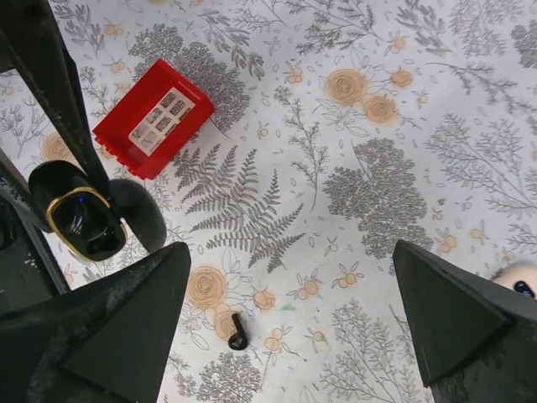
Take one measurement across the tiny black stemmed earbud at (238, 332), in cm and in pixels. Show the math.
Physical size ≈ 3.1 cm
Edge pixels: (238, 314), (238, 350)
Size in the image = 350 - 314 = 36 px
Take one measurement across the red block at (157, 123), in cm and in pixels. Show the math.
Physical size ≈ 7.1 cm
Edge pixels: (126, 95), (181, 146)
Size in the image = sqrt((181 - 126)^2 + (146 - 95)^2) = 75 px
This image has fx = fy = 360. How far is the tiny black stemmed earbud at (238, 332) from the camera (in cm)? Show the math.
Depth = focal length * physical size / size in the image = 360 * 3.1 / 36 = 31.0 cm
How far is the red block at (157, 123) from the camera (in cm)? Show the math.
Depth = focal length * physical size / size in the image = 360 * 7.1 / 75 = 34.1 cm
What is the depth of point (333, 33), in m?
0.374
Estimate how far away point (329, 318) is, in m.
0.325
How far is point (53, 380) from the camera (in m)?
0.067
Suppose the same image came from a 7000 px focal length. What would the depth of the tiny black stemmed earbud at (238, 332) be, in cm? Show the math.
Depth = focal length * physical size / size in the image = 7000 * 3.1 / 36 = 602.8 cm
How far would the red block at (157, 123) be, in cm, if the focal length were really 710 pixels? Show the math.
Depth = focal length * physical size / size in the image = 710 * 7.1 / 75 = 67.2 cm
